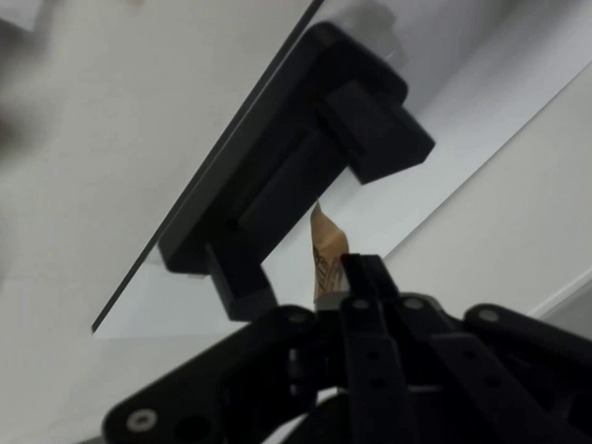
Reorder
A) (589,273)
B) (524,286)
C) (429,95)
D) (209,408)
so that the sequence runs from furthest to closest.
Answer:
(524,286), (589,273), (429,95), (209,408)

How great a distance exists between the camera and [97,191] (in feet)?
0.642

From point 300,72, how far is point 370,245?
0.631ft

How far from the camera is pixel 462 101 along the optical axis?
0.263 metres

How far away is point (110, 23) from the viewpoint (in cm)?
14.8

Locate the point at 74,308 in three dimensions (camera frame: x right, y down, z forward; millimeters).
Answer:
(-121, 47, 246)

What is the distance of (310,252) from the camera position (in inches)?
12.40

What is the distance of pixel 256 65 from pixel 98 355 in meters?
0.215

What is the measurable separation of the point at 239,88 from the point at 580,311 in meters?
0.247

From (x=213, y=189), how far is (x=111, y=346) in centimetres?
15.3

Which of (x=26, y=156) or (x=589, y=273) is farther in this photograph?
(x=589, y=273)

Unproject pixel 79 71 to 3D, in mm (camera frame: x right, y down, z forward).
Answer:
(-74, -51, 154)

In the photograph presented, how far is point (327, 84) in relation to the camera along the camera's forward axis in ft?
0.606

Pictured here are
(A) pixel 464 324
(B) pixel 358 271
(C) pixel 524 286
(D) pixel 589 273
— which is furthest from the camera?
(C) pixel 524 286

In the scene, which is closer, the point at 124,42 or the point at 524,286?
the point at 124,42

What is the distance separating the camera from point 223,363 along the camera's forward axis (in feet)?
0.329

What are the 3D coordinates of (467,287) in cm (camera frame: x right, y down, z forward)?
(11.9, 4.6, 32.5)

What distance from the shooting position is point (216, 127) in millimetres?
199

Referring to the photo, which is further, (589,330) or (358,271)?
(589,330)

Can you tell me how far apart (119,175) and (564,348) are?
0.557ft

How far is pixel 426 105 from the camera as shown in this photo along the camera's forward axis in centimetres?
25.2

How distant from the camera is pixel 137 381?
0.342m
